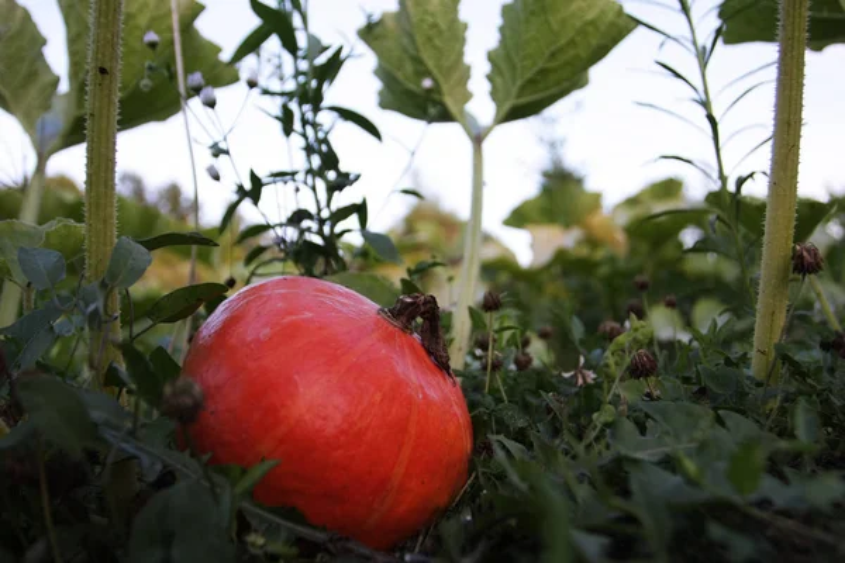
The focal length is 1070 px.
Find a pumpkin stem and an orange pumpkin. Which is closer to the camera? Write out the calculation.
Pumpkin stem: at (423, 331), depth ≈ 72.3 cm
Orange pumpkin: at (330, 408), depth ≈ 62.4 cm
Comparison: 62.4 < 72.3
Answer: orange pumpkin
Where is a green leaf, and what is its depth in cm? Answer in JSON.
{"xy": [183, 301], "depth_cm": 66.6}
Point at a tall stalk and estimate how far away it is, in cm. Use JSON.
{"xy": [469, 255], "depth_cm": 100.3}
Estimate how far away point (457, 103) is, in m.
1.031
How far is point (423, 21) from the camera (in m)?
0.987
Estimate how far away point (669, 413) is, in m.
0.587
